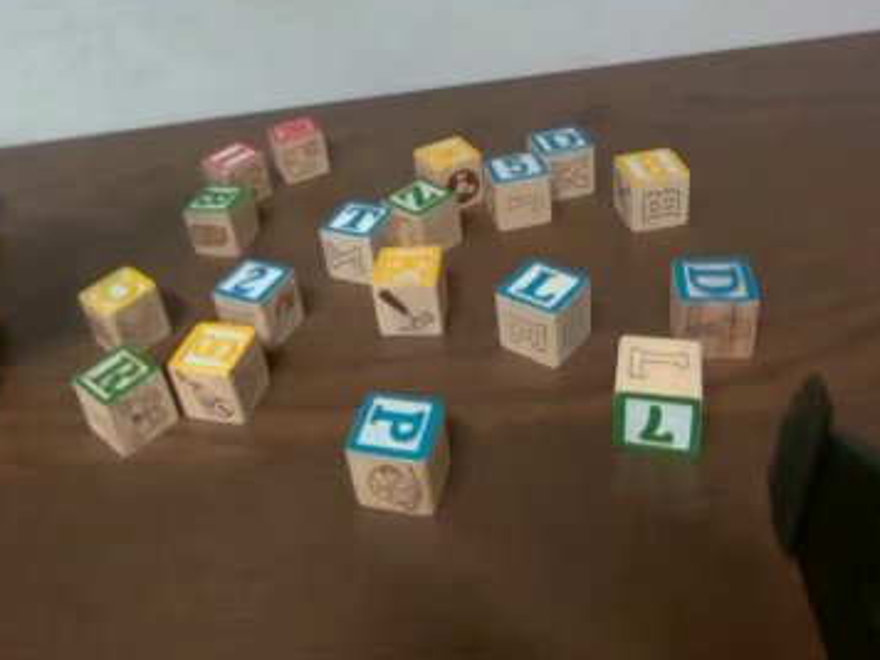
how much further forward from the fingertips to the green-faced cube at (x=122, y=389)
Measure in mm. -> about 197 mm
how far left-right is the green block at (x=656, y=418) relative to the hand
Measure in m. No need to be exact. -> 0.10 m right
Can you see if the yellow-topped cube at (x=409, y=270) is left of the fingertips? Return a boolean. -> false
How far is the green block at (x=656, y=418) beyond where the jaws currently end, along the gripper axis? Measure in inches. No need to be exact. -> about 6 in
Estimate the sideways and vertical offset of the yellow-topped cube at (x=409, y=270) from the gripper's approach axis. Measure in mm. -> 18 mm right, 105 mm down
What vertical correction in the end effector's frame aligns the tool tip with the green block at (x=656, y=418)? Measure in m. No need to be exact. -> 0.12 m down
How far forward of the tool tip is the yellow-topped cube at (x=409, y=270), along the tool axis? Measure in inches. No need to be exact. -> about 10 in
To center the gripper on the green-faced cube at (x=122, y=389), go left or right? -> left
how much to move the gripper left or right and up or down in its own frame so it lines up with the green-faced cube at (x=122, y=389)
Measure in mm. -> 101 mm left, 131 mm down
